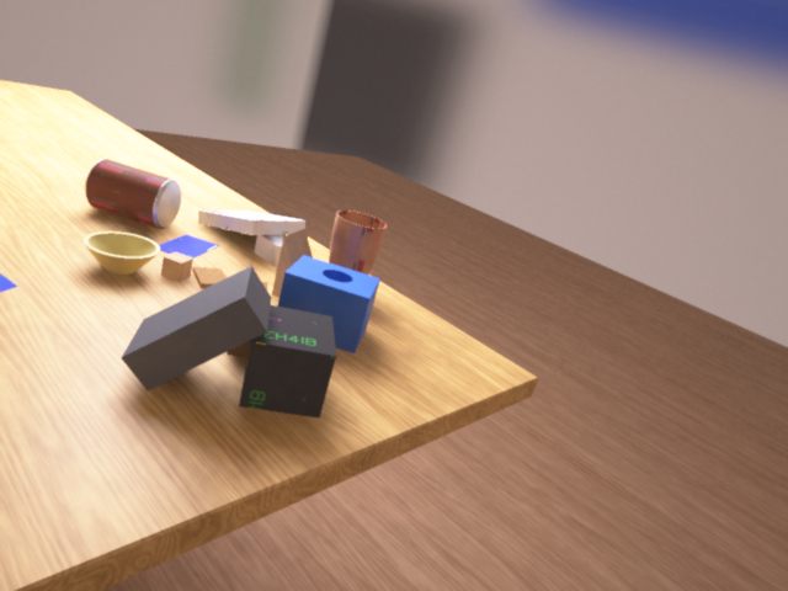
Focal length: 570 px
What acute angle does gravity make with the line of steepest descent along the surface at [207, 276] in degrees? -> 89
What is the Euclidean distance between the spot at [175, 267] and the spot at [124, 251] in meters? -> 0.069
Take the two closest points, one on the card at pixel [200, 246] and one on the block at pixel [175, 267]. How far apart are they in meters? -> 0.044
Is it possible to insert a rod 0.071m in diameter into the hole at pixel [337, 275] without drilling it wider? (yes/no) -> No
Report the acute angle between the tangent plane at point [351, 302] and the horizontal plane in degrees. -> 90
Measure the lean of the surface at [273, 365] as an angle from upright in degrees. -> 0
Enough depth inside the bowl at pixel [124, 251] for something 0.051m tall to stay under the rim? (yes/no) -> No
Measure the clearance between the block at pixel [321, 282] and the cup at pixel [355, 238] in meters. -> 0.072
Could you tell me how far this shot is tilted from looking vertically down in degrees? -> 70
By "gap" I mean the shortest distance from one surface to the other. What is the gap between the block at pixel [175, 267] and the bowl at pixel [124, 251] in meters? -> 0.007
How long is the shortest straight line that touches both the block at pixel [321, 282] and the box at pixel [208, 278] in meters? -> 0.077
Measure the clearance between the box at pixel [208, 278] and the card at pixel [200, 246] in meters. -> 0.036
